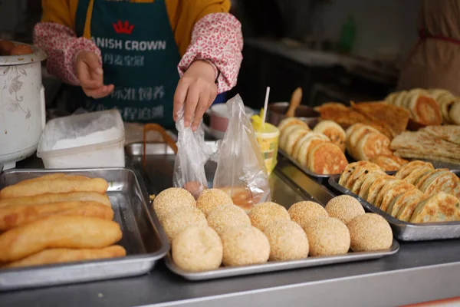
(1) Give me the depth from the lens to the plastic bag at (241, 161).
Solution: 124.8 cm
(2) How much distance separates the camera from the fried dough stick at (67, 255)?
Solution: 95.4 cm
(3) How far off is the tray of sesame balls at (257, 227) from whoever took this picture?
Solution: 108.4 cm
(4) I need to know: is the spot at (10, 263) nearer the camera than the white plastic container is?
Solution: yes
